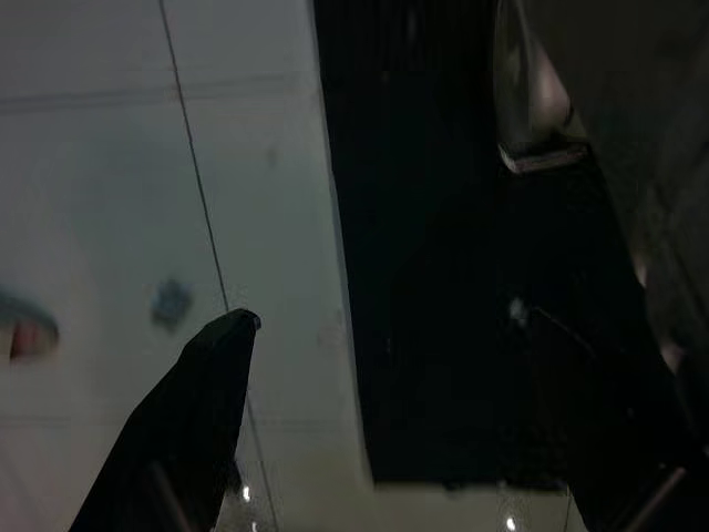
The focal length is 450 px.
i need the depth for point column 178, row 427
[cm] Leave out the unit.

7.1

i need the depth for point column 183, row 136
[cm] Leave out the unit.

64.2

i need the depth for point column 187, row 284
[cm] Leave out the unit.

74.0

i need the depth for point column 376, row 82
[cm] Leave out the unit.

53.1

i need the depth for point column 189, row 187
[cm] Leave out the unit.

67.4

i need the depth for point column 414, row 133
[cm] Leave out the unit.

54.0

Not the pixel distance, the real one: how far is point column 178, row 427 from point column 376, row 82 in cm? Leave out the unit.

52.2

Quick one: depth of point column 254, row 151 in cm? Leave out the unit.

62.6

